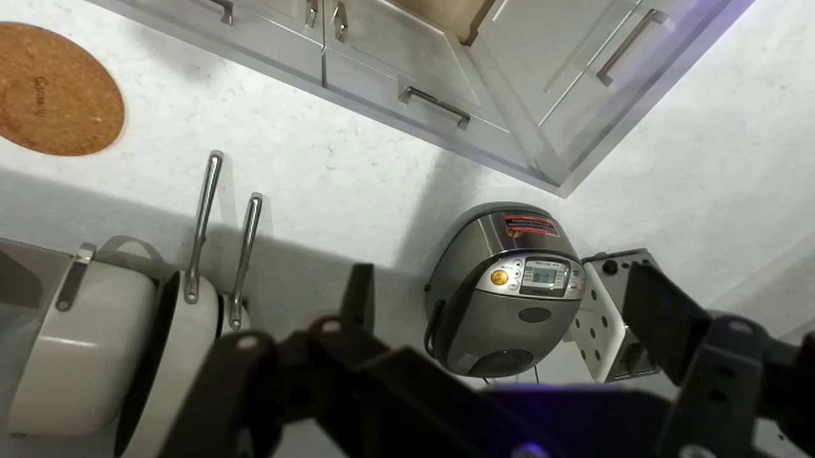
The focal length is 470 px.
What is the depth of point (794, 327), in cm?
106.4
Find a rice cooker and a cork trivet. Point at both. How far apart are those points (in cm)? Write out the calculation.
Rice cooker: pixel (505, 288), depth ~ 74.1 cm
Cork trivet: pixel (60, 96), depth ~ 59.2 cm
Gap in the image plane ~ 64.8 cm
Depth gap = 74.1 - 59.2 = 14.9 cm
Straight-line distance = sqrt(gap in the image plane**2 + depth gap**2) = sqrt(64.8**2 + 14.9**2) = 66.5 cm
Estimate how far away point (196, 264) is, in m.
0.732
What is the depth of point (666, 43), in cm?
78.6
